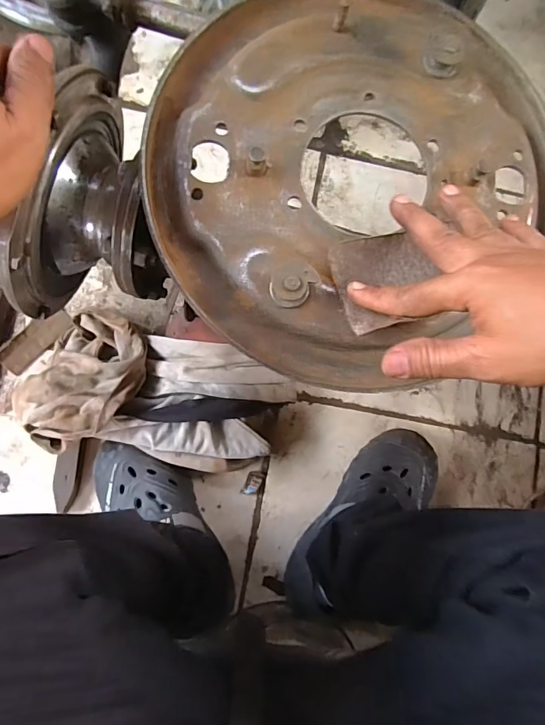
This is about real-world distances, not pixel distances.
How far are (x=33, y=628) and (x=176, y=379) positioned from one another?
34.7 cm

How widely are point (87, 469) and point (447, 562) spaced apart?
481 mm

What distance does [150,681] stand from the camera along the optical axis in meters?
0.28

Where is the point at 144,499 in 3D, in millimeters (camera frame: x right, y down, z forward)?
(-161, 172, 555)

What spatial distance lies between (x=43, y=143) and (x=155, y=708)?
33.6cm

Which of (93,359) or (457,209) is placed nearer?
(457,209)

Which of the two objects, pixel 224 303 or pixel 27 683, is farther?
pixel 224 303

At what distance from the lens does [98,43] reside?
0.38m

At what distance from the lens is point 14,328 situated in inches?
25.13

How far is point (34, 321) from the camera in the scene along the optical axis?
0.64 meters

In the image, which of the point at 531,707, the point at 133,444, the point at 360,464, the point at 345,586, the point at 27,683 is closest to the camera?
the point at 27,683

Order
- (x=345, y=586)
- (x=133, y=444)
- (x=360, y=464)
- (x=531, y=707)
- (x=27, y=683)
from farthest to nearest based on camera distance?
(x=360, y=464) > (x=133, y=444) > (x=345, y=586) > (x=531, y=707) > (x=27, y=683)

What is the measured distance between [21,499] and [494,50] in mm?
725

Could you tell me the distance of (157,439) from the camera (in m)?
0.55

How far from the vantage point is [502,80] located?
0.33 metres

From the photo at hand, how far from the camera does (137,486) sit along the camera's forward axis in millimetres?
562

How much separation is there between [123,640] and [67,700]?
0.05 meters

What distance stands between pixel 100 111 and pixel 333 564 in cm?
49.4

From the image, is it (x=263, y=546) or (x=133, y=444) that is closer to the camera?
(x=133, y=444)

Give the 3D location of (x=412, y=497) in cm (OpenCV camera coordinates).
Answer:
(19.0, 18.3, 58.7)

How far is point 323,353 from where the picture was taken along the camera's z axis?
306 millimetres

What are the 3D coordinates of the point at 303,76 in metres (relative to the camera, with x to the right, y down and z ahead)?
(0.022, -0.202, 0.304)

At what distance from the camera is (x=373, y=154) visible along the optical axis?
706mm
